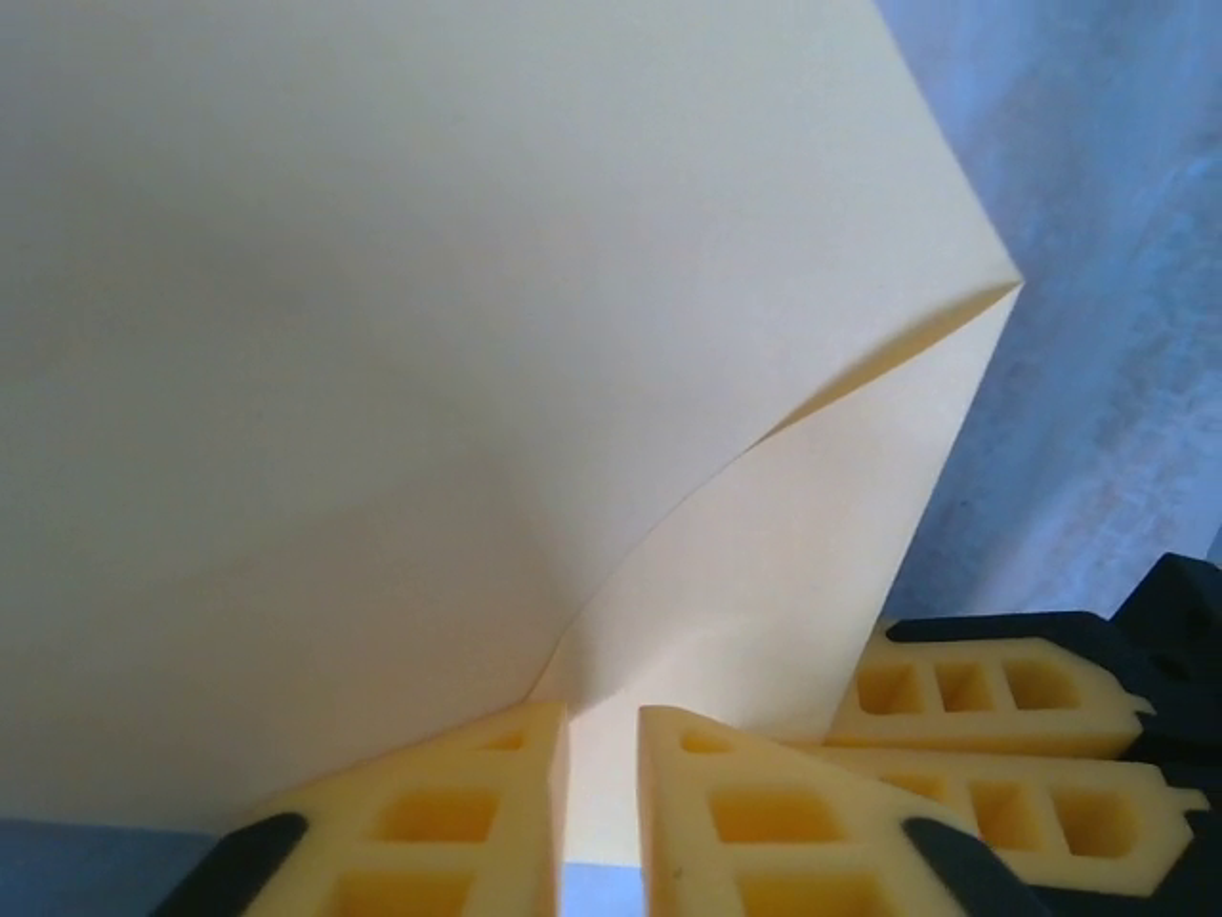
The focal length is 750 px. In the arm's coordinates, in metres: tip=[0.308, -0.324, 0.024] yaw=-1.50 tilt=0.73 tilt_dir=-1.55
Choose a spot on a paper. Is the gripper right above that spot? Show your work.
Paper: pixel (405, 297)
Going straight down, the gripper lands at: (576, 714)
Error right in the image ≈ -0.016 m
Error up in the image ≈ 0.057 m
Image right, in the arm's axes = (cos(yaw), sin(yaw)) = (cos(-1.50), sin(-1.50)) = (0.071, -0.997)
Image up, in the arm's axes = (-sin(yaw), cos(yaw)) = (0.997, 0.071)
Move = error right * image right + error up * image up = -0.016 * (0.071, -0.997) + 0.057 * (0.997, 0.071) = (0.056, 0.020) m
Goal = tip + move = (0.308, -0.324) + (0.056, 0.020) = (0.364, -0.304) m
Distance to move = sqrt(0.056^2 + 0.020^2) = 0.059 m
Lined up (within 0.02 m)? 0.059 >= 0.02, so no
